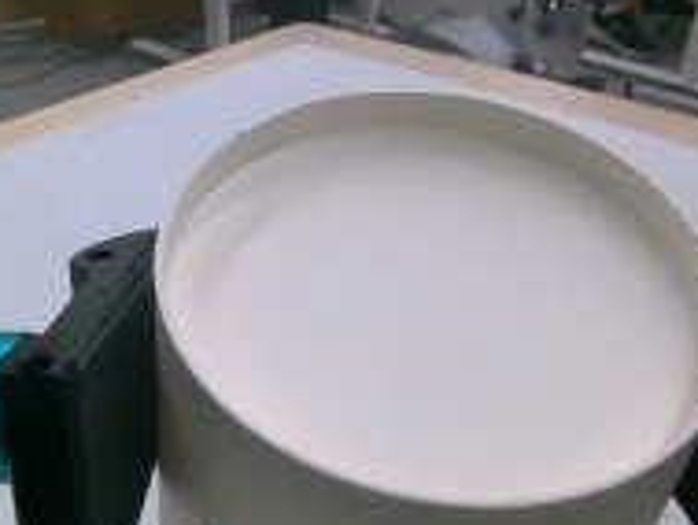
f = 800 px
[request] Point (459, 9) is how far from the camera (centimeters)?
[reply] 327.1 cm
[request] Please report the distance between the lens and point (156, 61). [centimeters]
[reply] 249.8 cm
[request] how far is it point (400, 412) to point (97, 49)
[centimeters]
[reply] 271.9 cm
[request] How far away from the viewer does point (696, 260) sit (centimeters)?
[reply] 9.1 cm
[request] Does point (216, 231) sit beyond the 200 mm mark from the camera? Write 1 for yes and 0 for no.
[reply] 0
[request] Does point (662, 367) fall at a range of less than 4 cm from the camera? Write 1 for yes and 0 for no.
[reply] 0
